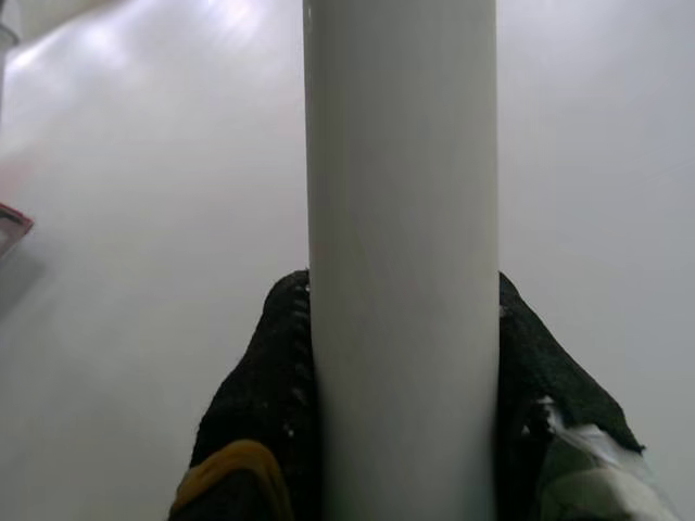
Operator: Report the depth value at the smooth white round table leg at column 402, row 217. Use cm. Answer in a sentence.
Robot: From the lens, the smooth white round table leg at column 402, row 217 is about 5.6 centimetres away.
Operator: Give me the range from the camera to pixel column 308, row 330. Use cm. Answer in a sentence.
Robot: From where the picture was taken, pixel column 308, row 330 is about 6.9 centimetres away.
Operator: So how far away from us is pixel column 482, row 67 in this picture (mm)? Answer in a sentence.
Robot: Pixel column 482, row 67 sits 59 millimetres from the camera.
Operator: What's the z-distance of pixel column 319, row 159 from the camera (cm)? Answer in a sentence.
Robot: The range from the camera to pixel column 319, row 159 is 6.2 centimetres.
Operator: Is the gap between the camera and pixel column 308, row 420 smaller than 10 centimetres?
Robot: yep
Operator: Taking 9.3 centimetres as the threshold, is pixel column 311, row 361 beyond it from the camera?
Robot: nope
